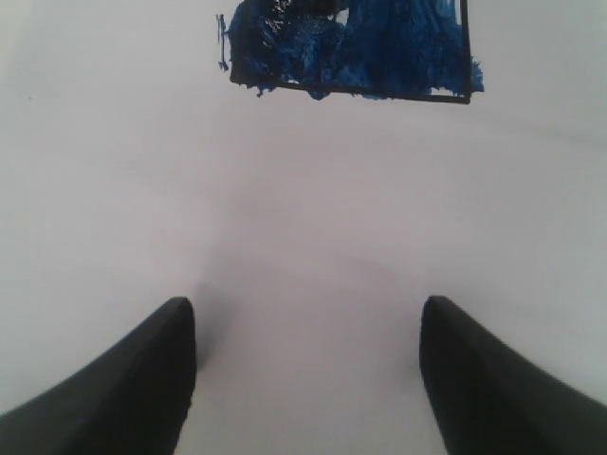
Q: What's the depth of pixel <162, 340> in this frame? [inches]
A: Looks like 3.7 in.
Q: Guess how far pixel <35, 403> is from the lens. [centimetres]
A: That's 7.3 cm.
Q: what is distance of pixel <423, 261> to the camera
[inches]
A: 5.4 in, roughly.
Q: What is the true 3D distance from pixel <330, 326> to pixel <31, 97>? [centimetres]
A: Straight line: 12.4 cm.
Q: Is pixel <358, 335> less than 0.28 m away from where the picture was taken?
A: yes
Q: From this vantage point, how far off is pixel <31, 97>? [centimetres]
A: About 15.8 cm.
